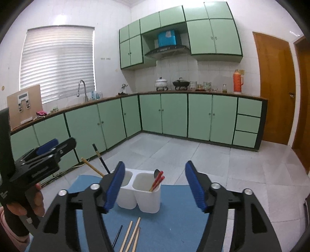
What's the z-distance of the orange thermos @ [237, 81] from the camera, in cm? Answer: 120.8 cm
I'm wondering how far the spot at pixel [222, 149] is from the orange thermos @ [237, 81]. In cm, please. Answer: 98.4 cm
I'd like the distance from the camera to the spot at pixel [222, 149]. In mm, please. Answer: 1489 mm
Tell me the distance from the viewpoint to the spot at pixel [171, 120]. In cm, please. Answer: 193.0 cm
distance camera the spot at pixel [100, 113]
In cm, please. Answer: 150.1 cm
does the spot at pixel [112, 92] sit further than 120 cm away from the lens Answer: yes
